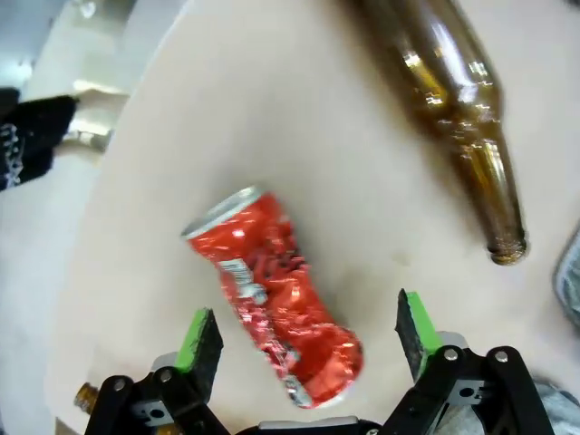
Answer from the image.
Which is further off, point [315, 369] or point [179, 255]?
point [179, 255]
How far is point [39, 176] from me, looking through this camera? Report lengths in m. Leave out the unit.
0.832
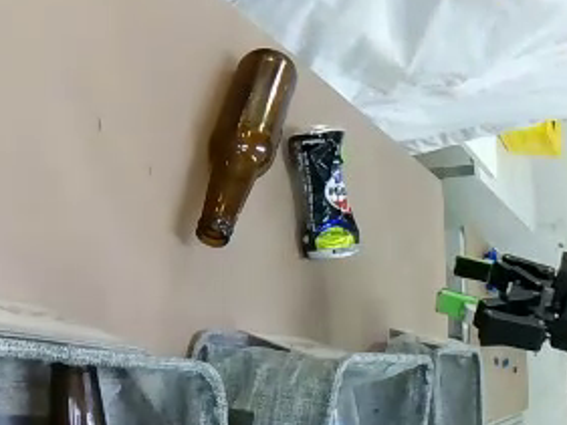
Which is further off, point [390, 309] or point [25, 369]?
point [390, 309]
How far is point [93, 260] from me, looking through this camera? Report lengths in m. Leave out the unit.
0.458
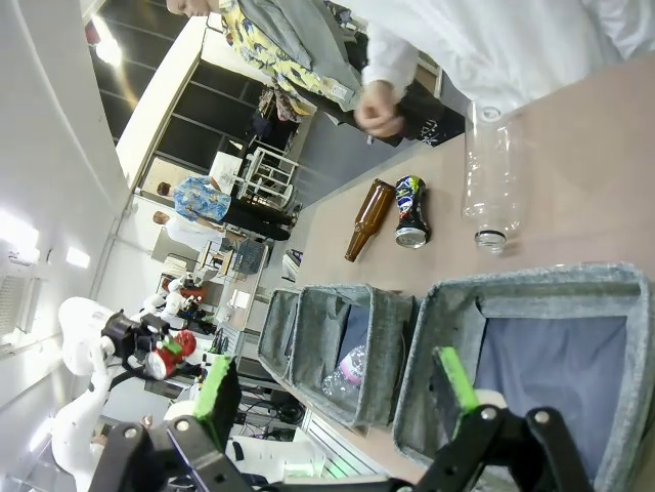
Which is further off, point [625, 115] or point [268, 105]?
point [268, 105]
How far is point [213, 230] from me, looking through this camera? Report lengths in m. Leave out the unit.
4.254
